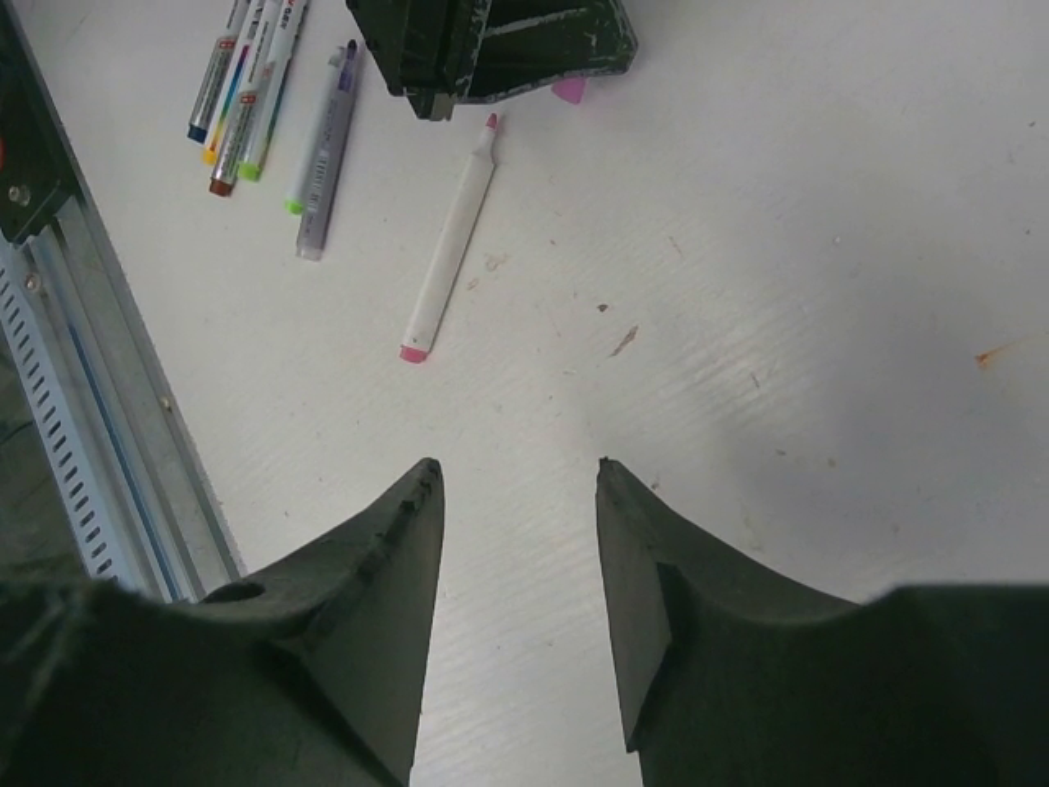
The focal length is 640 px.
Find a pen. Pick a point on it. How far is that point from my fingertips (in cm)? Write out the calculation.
Where the fingertips would meet: at (520, 473), depth ≈ 14.9 cm
Pen: at (340, 107), depth ≈ 29.9 cm
Forward = object depth - fingertip depth = 29.9 - 14.9 = 15.0 cm
Right of the fingertips ≈ -8.7 cm
Down from the fingertips ≈ -15.5 cm
Total distance = √(forward² + right² + down²) = √(15.0² + (-8.7)² + (-15.5)²) = 23.3 cm
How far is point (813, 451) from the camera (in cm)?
22.1
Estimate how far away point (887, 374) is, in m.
0.212
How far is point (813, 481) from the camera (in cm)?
22.1
